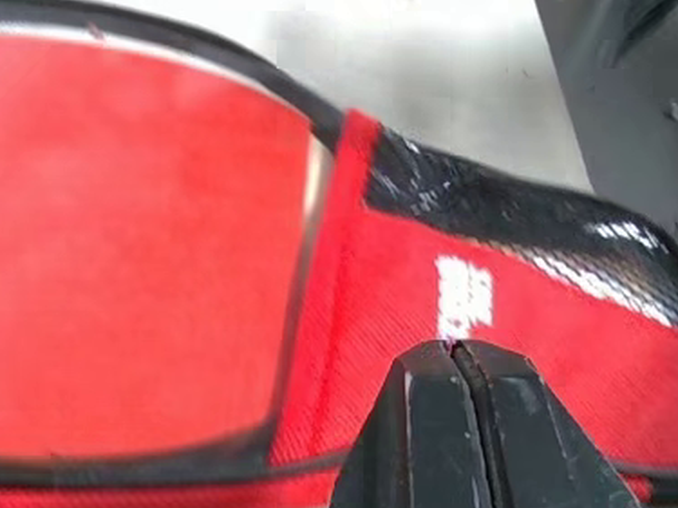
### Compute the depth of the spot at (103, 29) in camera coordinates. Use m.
0.258

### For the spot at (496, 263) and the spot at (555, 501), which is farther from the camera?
spot at (496, 263)

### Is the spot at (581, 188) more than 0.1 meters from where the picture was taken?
Yes

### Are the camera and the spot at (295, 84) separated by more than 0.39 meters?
No

